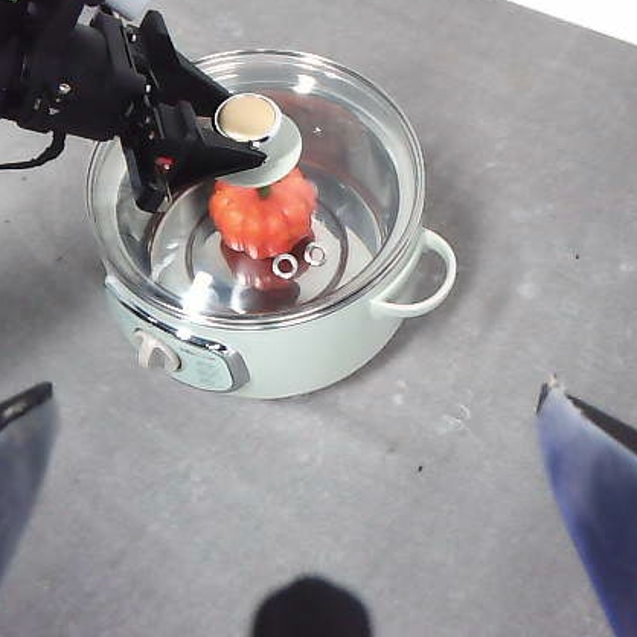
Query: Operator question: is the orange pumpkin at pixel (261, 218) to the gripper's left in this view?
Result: yep
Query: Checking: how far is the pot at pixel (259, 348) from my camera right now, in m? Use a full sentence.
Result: The pot at pixel (259, 348) has a depth from the camera of 0.443 m.
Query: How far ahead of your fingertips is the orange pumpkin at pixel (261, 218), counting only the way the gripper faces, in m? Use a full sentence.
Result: In the pointing direction, the distance still to close between the jaws and the orange pumpkin at pixel (261, 218) is 0.372 m.
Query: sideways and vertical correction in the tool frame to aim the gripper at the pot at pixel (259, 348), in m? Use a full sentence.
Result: The gripper should go 0.025 m to the left and 0.135 m down.
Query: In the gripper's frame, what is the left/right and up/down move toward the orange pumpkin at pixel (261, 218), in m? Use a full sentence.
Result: Move the gripper 0.028 m to the left and 0.077 m down.
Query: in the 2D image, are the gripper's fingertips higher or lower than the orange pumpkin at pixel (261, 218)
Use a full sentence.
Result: In the 2D image, the gripper's fingertips appear lower than the orange pumpkin at pixel (261, 218).
